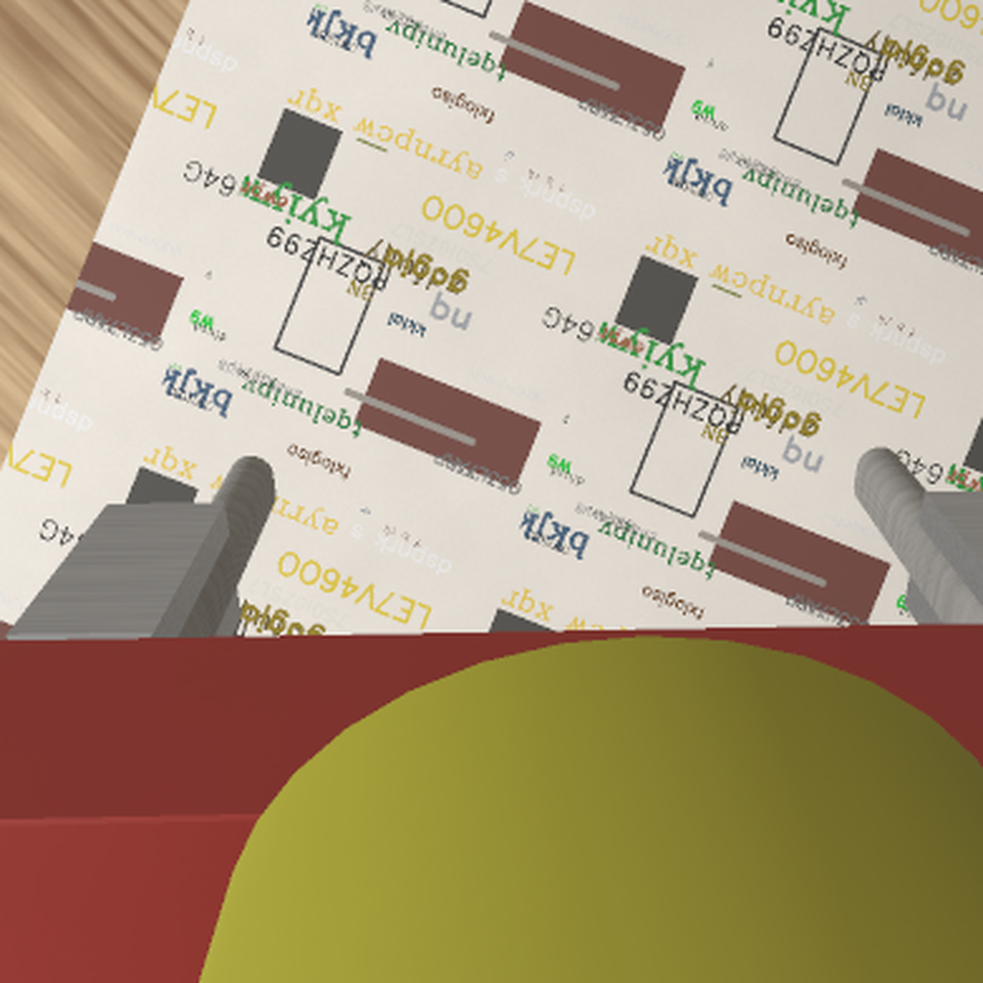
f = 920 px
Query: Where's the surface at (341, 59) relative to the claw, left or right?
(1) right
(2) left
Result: 2
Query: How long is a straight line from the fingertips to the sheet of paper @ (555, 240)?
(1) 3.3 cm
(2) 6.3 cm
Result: 2
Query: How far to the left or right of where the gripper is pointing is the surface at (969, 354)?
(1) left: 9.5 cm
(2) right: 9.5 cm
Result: 2
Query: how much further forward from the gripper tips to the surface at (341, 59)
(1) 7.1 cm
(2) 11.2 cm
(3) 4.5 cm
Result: 1
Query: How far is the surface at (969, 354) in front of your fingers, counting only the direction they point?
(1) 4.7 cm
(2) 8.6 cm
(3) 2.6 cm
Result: 1
